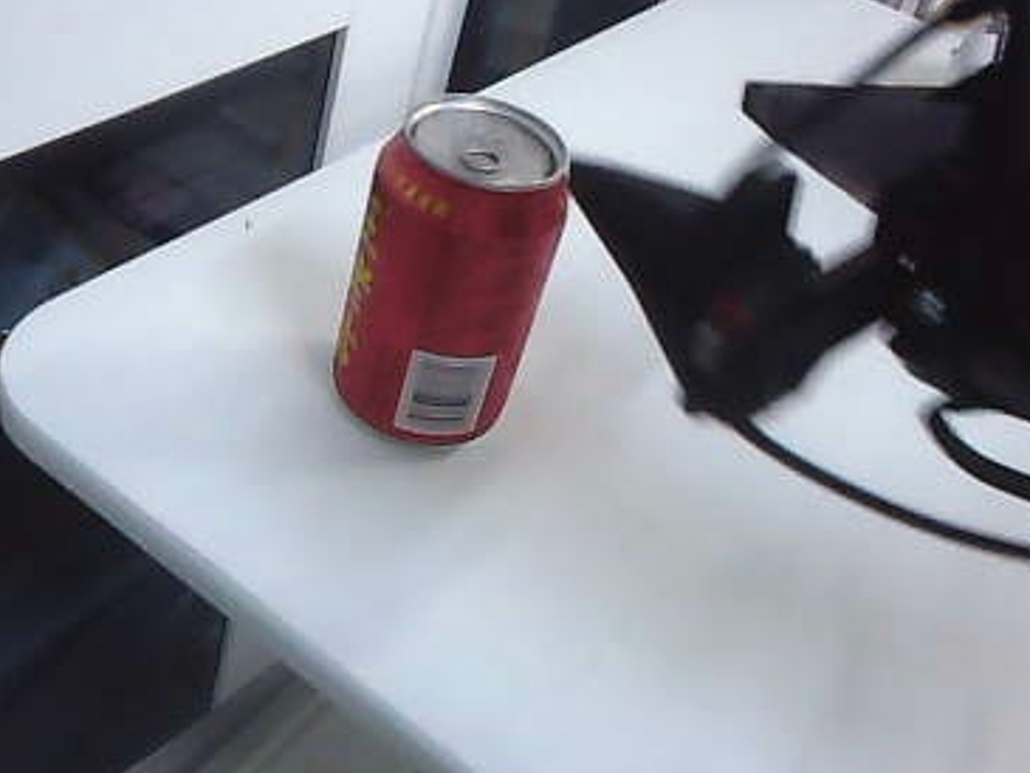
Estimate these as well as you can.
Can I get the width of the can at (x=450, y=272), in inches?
2.5 inches
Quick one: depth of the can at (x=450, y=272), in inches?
15.8 inches
